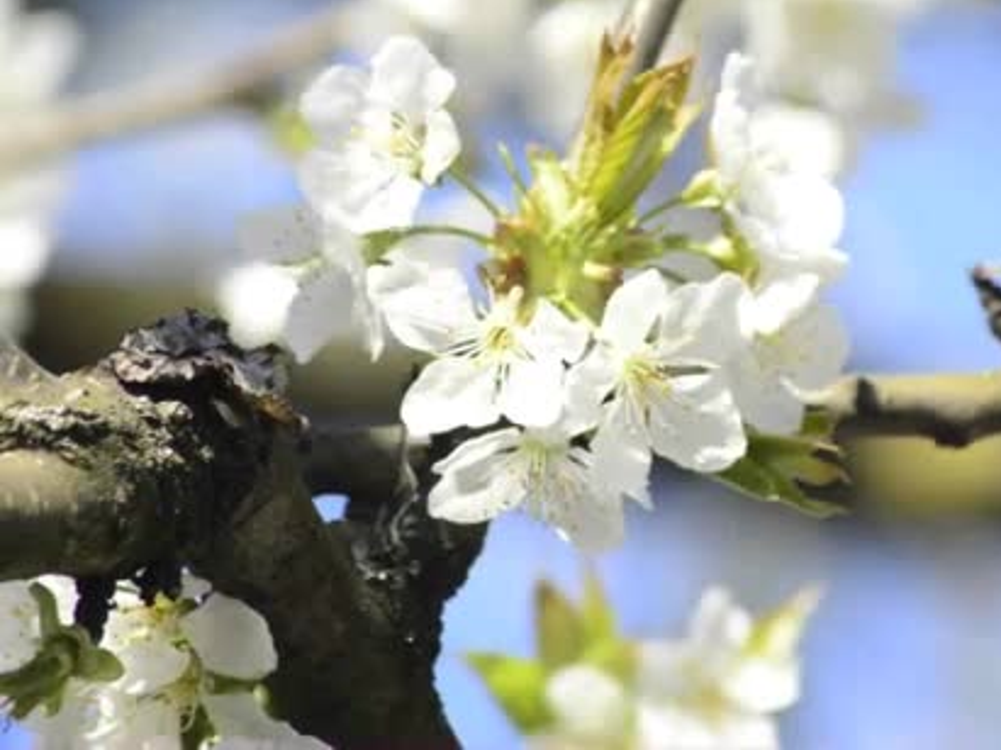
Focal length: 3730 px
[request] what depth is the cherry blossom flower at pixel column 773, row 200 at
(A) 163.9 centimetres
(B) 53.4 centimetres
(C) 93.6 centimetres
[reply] B
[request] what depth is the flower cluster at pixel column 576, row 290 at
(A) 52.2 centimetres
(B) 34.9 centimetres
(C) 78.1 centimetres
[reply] A
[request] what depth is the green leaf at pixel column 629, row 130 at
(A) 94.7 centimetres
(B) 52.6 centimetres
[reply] B
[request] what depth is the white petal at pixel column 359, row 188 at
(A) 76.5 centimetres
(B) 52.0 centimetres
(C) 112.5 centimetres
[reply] B
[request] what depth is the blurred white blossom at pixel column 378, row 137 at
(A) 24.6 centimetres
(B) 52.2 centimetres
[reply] B
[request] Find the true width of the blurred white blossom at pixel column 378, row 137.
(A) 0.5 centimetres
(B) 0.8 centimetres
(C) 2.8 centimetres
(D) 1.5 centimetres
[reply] C
